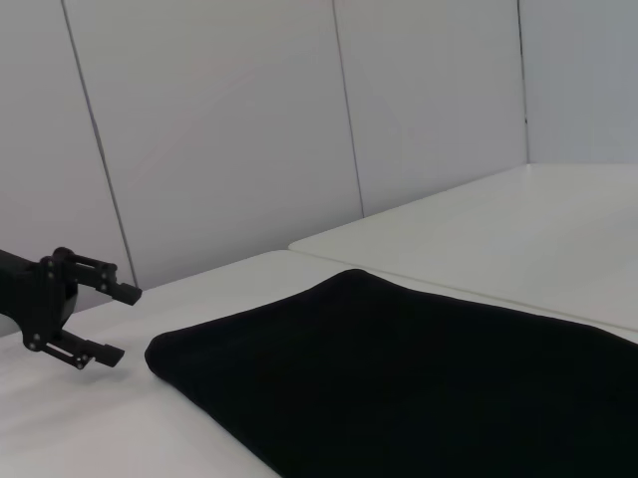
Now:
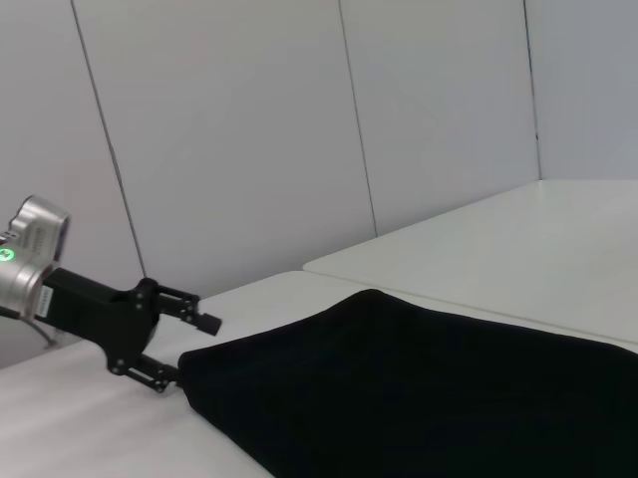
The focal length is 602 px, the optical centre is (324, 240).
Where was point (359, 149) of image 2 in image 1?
[347, 129]
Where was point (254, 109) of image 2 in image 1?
[240, 84]
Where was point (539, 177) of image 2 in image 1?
[527, 161]
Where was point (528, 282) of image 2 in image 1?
[513, 264]
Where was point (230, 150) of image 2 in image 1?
[215, 127]
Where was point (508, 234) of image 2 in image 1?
[495, 217]
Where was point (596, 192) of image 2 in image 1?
[584, 177]
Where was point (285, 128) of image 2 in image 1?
[272, 105]
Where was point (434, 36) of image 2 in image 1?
[425, 14]
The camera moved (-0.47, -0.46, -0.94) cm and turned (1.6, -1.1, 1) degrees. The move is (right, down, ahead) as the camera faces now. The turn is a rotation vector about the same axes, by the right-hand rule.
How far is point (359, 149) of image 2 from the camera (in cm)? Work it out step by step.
Same point in image 1: (347, 129)
Lens distortion: small
Without the rotation = (347, 129) rotated by (-1.6, 1.1, -1) degrees = (357, 146)
Disparity in y = 146 - 149 = -3 px, too small to triangulate
Depth: about 100.1 cm
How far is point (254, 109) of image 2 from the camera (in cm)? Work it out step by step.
Same point in image 1: (240, 84)
Lens distortion: small
Without the rotation = (240, 84) rotated by (-1.6, 1.1, -1) degrees = (250, 104)
Disparity in y = 104 - 109 = -5 px, too small to triangulate
Depth: about 90.1 cm
